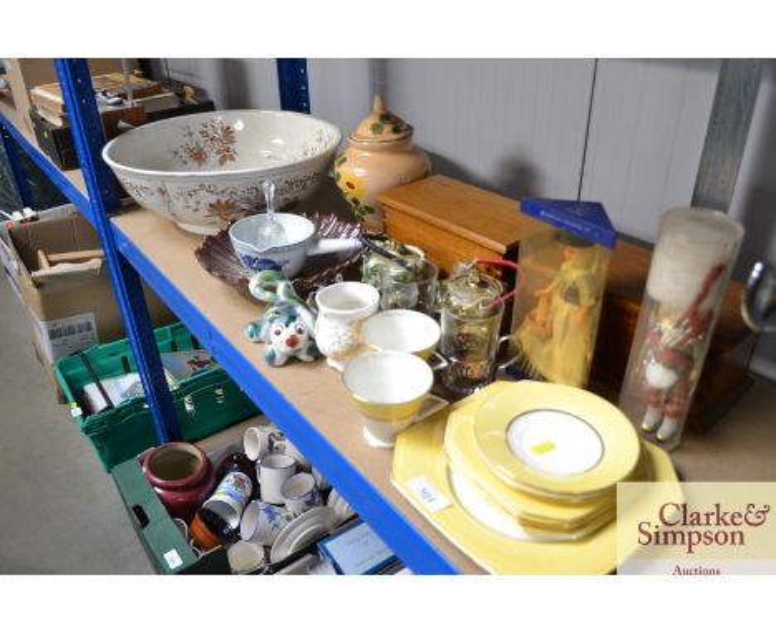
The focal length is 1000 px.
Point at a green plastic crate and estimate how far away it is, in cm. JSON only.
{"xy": [135, 415], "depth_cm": 205.6}
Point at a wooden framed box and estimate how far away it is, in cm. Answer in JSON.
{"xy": [455, 221], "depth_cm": 136.6}
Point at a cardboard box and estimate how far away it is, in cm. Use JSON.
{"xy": [68, 292], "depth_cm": 222.0}
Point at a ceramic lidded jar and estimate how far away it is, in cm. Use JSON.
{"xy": [378, 163], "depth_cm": 150.6}
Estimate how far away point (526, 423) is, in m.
1.135
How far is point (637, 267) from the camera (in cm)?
126.2
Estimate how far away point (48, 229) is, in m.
2.453
